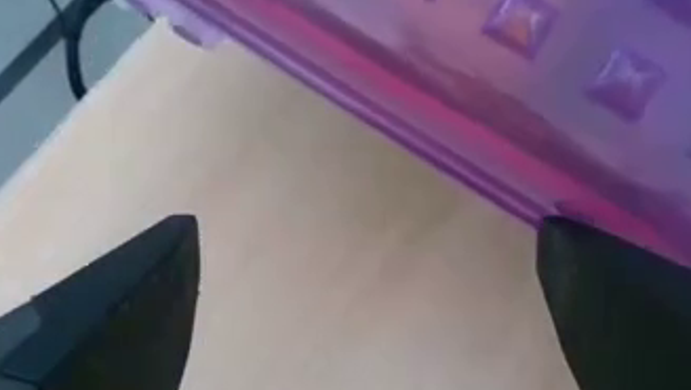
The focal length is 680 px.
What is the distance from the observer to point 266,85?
204 mm

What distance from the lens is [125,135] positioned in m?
0.202

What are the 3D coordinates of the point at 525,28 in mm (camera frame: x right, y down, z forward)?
(25, -23, 94)

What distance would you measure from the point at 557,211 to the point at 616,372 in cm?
2.3

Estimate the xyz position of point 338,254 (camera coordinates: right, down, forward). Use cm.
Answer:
(-0.2, 1.4, 17.5)

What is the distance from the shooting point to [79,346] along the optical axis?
0.066 m

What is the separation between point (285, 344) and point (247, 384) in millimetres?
13

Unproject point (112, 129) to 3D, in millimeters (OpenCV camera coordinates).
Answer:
(-71, -20, 204)

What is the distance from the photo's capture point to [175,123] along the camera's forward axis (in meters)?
0.202

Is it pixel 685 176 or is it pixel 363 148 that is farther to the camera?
pixel 363 148

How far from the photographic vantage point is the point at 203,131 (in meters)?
0.199

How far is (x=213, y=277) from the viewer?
17.7 cm

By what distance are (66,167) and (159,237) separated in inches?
4.67

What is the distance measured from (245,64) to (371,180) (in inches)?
2.31

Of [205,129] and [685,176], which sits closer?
[685,176]

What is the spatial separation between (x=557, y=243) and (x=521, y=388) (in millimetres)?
62

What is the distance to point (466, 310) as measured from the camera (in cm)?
16.4

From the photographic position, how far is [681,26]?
0.303 ft

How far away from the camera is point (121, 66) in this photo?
8.51 inches

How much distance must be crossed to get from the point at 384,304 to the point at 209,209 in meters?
0.055
